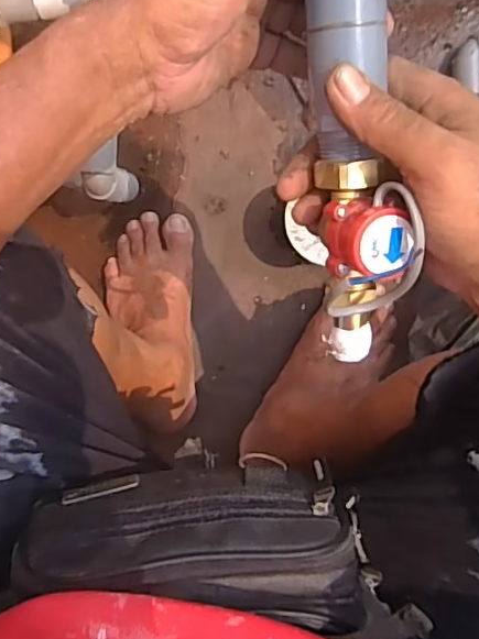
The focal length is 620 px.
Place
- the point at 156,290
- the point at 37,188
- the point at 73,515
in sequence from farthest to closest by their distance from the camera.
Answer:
the point at 156,290, the point at 73,515, the point at 37,188

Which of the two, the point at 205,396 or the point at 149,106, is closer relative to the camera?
the point at 149,106

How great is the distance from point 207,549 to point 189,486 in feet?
0.176

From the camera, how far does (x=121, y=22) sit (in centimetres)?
26.5

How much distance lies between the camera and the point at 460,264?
0.998 feet

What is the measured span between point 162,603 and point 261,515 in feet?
0.245

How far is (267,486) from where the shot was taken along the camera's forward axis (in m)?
0.371

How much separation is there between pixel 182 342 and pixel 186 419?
104mm

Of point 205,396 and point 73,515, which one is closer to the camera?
point 73,515

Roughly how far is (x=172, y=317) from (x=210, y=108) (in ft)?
0.836

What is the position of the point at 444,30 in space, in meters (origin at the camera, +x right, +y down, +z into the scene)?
(0.233, -0.330, 0.694)

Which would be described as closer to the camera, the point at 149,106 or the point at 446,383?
the point at 149,106

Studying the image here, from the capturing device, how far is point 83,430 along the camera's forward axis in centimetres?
40.1

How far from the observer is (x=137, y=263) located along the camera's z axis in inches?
28.82

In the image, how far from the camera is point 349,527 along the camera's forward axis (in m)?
0.353

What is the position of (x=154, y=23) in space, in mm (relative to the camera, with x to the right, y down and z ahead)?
(-38, -131, 265)

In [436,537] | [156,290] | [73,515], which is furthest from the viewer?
[156,290]

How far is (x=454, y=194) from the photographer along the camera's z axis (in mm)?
280

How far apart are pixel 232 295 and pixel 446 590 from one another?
43.2 centimetres

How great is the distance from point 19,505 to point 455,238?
30.4 centimetres

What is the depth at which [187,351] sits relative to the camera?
699 mm

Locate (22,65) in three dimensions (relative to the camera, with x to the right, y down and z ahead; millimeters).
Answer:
(-96, -113, 265)

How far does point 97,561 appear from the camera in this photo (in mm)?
319
